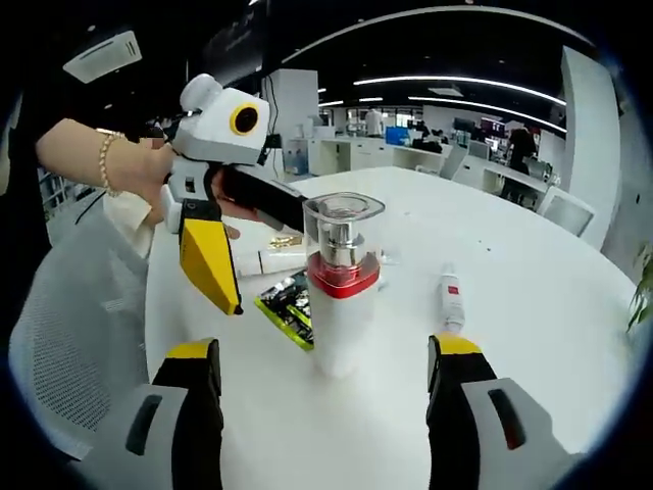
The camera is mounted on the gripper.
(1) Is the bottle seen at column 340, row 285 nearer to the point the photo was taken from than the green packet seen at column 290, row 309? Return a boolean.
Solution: True
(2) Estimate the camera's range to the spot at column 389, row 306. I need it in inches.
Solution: 10.4 inches.
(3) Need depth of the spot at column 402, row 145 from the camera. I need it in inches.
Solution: 96.4 inches.
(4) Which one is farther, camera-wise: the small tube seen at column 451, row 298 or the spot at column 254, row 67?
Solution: The spot at column 254, row 67.
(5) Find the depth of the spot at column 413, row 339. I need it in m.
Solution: 0.215 metres.
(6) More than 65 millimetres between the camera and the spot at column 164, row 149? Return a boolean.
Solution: True
